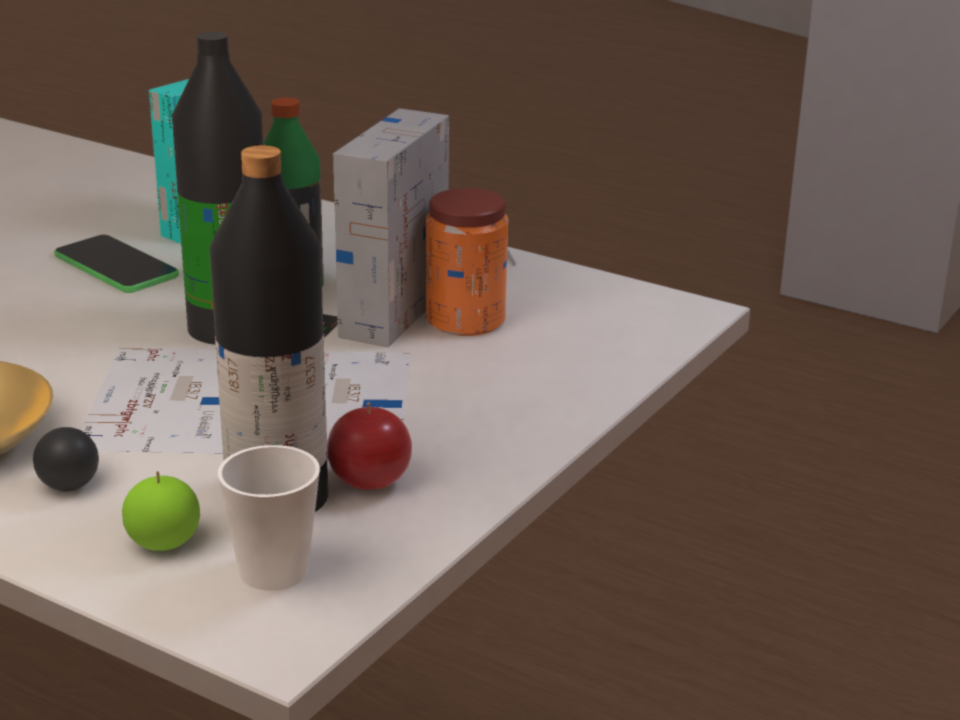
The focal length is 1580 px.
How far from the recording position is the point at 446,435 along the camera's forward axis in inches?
57.46

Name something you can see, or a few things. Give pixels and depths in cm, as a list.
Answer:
- box (386, 222): 156.1 cm
- cup (270, 519): 119.4 cm

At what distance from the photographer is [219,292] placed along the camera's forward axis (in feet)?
4.08

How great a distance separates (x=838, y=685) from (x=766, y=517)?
1.420 feet

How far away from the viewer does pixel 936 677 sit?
2.20m

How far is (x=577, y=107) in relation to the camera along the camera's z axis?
14.818ft

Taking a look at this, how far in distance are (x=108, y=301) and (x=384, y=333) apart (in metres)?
0.32

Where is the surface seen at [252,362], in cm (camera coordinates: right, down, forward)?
(-18.1, 0.2, 125.5)

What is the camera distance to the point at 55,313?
1.68m

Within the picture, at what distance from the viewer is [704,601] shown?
2353 mm

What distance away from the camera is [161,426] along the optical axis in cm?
146.5

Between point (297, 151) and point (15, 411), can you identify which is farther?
point (297, 151)

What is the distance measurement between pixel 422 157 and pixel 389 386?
24.6cm

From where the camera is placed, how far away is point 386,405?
1.51 m

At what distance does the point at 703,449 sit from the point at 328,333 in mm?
1256

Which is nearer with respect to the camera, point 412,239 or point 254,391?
point 254,391

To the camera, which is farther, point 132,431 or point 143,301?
point 143,301

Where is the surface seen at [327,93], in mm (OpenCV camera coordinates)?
(-445, -777, 4597)
